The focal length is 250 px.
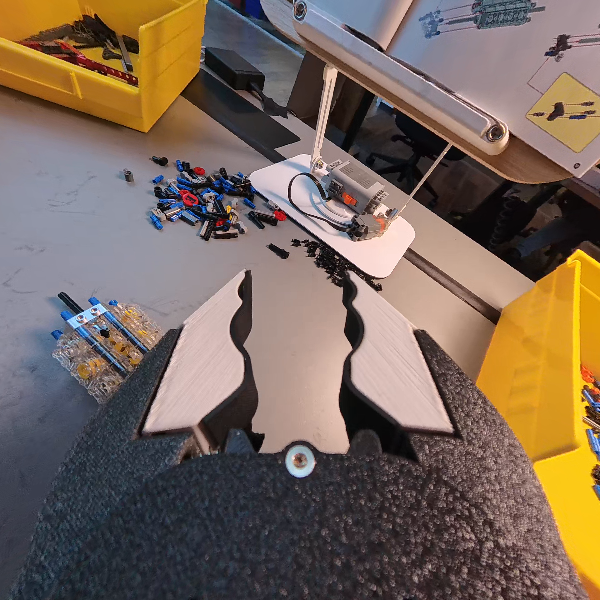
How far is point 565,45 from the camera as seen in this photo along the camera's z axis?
0.556 ft

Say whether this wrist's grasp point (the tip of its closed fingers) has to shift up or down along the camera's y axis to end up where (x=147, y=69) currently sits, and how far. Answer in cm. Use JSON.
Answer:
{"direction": "up", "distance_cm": 23.4}

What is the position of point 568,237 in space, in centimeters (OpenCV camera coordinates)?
(171.2, -40.1, 160.4)

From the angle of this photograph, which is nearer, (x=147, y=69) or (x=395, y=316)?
(x=395, y=316)

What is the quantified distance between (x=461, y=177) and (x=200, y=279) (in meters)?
3.284

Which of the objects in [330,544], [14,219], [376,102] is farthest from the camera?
[376,102]

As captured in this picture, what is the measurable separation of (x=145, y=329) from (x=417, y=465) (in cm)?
17.3

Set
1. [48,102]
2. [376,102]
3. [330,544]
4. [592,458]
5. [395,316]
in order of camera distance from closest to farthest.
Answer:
1. [330,544]
2. [395,316]
3. [592,458]
4. [48,102]
5. [376,102]

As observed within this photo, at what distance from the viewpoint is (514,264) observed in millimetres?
1859

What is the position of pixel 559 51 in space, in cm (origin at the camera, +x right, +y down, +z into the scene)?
(17.7, -16.9, 17.1)

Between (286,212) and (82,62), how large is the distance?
319mm

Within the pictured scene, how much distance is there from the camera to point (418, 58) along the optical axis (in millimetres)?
196

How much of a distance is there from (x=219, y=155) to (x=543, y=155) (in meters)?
0.347

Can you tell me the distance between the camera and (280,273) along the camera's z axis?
0.264 metres

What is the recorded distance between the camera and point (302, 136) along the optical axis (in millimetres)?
460

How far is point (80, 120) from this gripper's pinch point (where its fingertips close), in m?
0.353

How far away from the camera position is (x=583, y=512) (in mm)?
214

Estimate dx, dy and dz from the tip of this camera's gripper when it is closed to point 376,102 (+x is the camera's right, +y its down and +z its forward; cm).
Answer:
(95.0, -242.6, 296.5)

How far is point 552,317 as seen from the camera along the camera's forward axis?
0.227 metres

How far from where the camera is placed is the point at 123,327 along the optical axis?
164 mm

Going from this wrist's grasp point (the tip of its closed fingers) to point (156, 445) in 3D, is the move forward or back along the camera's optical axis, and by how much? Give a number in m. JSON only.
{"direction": "back", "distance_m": 0.095}

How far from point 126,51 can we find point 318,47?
0.372 meters

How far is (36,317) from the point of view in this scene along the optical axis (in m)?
0.172

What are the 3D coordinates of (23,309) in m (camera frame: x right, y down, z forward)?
(-0.190, 0.007, 0.172)

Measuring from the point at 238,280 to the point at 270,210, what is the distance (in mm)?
220

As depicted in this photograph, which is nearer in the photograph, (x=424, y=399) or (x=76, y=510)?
(x=76, y=510)
